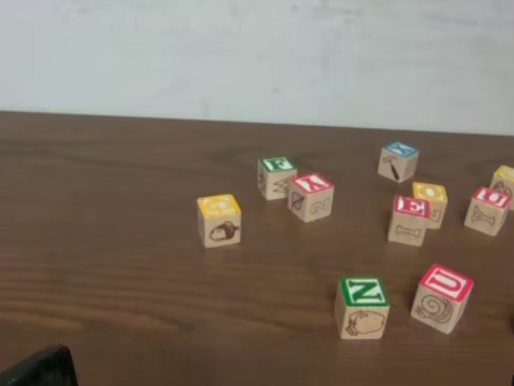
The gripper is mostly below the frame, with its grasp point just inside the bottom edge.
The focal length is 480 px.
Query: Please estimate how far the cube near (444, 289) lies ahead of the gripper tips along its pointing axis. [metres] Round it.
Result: 0.19
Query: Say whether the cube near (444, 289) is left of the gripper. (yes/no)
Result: no
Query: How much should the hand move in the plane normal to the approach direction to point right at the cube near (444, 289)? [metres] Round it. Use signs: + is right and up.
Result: [0.10, -0.12]
